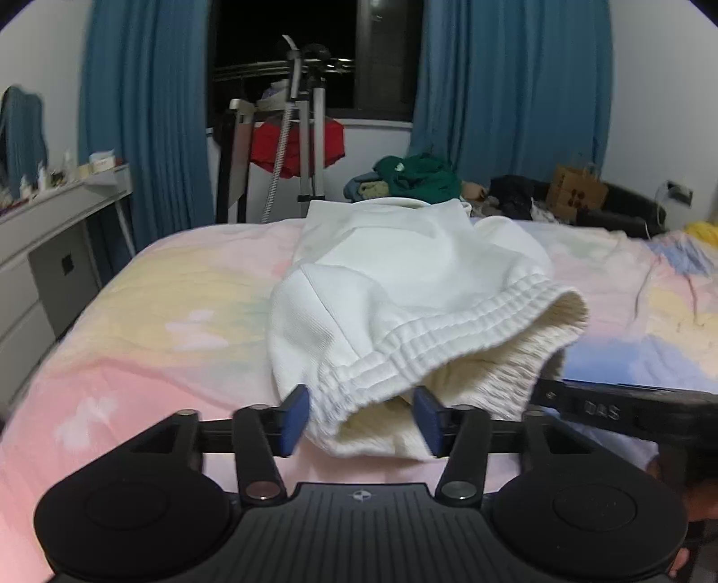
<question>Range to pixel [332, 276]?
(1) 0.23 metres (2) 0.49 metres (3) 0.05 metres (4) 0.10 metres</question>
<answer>1</answer>
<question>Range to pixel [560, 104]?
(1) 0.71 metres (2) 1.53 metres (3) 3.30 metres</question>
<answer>2</answer>
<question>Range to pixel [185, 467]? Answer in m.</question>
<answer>0.06 metres.</answer>
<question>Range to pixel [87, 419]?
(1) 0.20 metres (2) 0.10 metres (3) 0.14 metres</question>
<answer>1</answer>
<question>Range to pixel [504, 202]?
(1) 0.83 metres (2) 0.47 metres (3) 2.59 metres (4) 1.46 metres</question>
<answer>4</answer>
